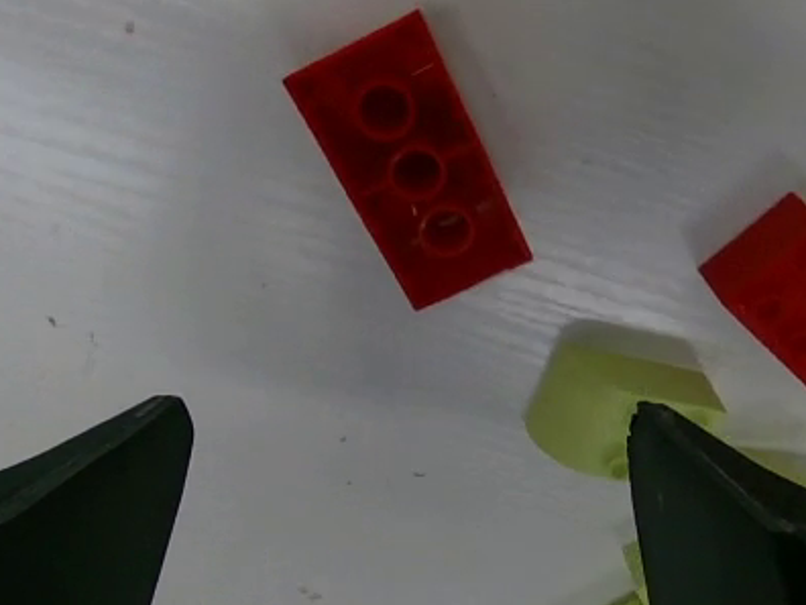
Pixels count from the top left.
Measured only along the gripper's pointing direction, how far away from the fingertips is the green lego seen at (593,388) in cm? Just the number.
4.7
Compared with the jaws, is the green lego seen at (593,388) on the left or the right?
right
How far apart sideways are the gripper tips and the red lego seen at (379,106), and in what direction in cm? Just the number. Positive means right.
-0.5
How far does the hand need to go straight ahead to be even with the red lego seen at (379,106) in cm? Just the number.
6.3
